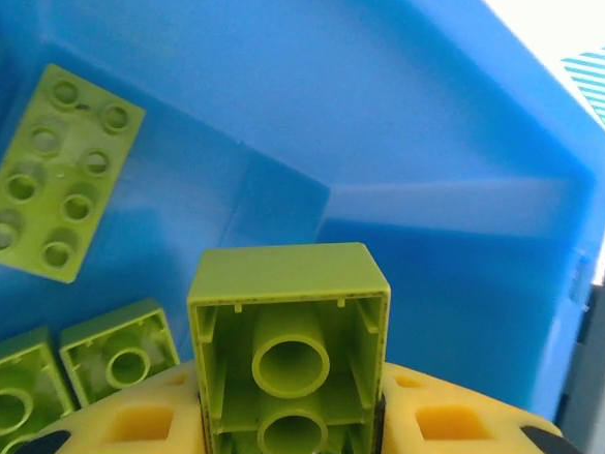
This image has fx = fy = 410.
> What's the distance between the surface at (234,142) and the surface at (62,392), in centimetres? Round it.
10 cm
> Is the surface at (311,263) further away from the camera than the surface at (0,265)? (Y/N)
N
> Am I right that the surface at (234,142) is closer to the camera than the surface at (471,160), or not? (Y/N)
N
